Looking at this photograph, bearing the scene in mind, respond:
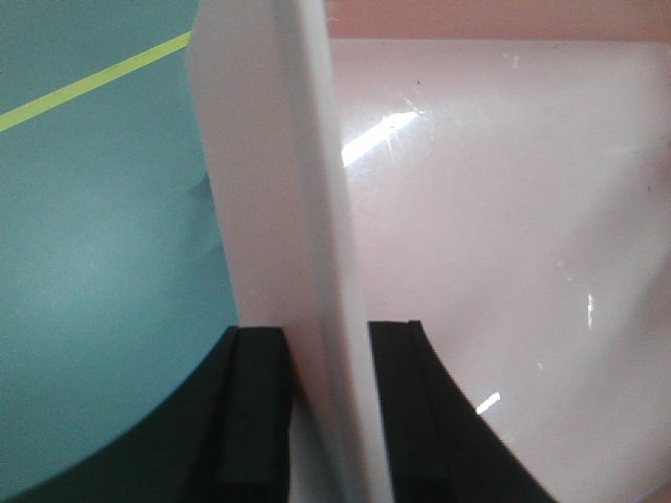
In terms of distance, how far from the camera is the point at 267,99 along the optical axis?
10.6 cm

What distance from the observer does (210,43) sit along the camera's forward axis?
0.506 feet

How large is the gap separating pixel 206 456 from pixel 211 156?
5.00 inches

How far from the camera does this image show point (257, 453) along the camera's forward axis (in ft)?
0.255

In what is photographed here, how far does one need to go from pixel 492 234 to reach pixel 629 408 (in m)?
0.107

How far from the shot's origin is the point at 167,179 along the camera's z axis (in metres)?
1.449

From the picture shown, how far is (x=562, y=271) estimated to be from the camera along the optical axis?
0.820ft

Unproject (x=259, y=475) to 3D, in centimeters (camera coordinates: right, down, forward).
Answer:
(-0.9, 3.5, 7.4)

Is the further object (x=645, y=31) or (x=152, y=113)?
(x=152, y=113)

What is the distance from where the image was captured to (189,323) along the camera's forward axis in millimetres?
1244

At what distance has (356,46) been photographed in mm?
230

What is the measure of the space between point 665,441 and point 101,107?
139.1cm

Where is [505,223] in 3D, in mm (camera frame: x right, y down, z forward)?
(85, -2, 242)

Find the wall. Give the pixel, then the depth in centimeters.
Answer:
(284, 210), 10.7 centimeters

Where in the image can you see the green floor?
[94,261]

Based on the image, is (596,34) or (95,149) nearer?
(596,34)

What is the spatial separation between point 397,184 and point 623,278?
13.1 centimetres

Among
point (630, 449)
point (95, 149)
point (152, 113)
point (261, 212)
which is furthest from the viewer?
point (152, 113)

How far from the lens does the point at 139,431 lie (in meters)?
0.076
